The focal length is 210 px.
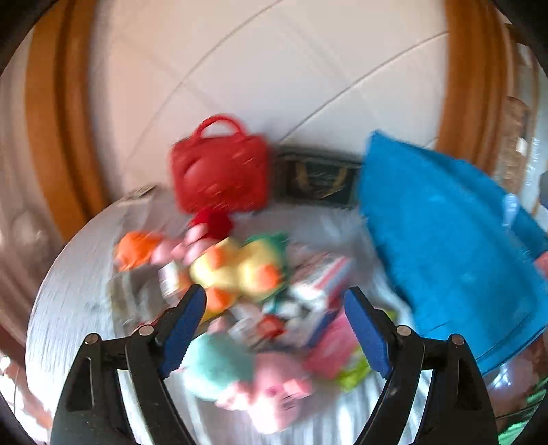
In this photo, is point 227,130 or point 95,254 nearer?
point 95,254

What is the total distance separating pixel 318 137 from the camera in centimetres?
70.8

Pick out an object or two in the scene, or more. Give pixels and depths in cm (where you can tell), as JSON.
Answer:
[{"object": "yellow-orange plush", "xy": [240, 267], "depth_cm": 36.7}, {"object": "dark box", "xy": [319, 177], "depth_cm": 65.0}, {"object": "white table", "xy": [69, 308]}, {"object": "orange toy", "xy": [137, 249], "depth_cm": 40.8}, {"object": "white-red box", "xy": [319, 281], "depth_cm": 38.2}, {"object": "blue bin", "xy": [445, 239], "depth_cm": 23.4}]

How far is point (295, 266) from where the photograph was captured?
1.535 ft

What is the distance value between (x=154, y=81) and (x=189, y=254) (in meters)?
0.647

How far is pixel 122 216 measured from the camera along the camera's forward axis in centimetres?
63.1

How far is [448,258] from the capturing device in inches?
8.91

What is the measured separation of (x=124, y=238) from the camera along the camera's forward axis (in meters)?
0.424

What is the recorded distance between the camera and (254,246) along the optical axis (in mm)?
376

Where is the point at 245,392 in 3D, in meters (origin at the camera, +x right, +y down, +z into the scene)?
(-0.037, 0.214, 0.221)

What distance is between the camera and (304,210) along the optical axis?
2.286ft

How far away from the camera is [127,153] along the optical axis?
67.1 cm

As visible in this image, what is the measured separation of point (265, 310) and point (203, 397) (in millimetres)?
204

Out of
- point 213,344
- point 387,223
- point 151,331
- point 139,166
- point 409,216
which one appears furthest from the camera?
point 139,166

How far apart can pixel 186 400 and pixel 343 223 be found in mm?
625

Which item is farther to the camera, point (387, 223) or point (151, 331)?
point (387, 223)

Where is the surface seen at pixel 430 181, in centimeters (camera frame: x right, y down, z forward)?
(26.2, -8.5, 27.3)

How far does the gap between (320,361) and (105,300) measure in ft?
1.594
